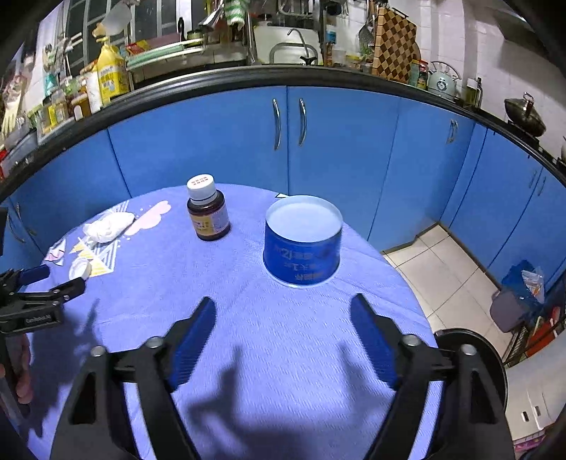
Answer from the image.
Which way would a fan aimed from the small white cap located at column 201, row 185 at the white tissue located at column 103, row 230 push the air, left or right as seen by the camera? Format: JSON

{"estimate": "left"}

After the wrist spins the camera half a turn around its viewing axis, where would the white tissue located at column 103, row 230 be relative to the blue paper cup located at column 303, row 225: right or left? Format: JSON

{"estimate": "right"}

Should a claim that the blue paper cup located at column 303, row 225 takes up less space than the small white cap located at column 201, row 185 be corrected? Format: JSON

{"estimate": "yes"}

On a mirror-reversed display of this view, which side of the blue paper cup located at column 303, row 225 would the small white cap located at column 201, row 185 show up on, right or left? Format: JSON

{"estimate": "right"}

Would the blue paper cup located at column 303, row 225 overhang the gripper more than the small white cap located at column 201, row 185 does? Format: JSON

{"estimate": "yes"}

